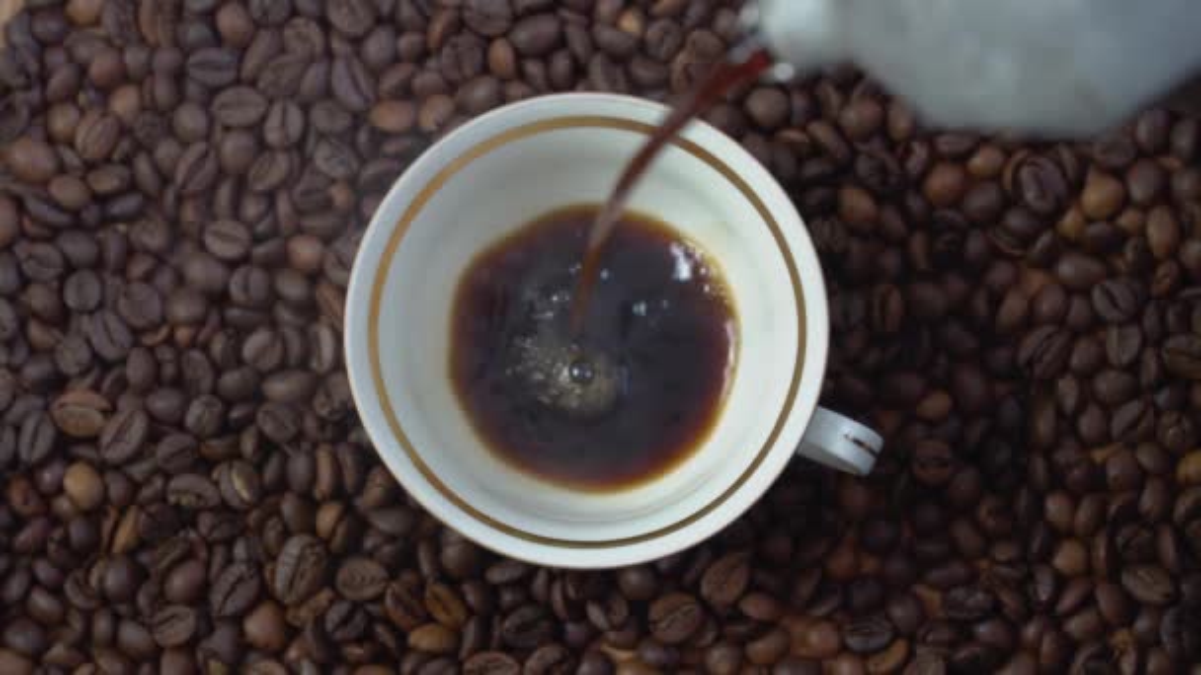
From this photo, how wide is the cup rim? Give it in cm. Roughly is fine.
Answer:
8
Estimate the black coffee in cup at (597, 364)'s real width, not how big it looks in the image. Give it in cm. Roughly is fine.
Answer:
5
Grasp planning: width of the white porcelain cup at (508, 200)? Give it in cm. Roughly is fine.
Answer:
9
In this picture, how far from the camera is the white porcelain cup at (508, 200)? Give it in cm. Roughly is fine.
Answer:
35
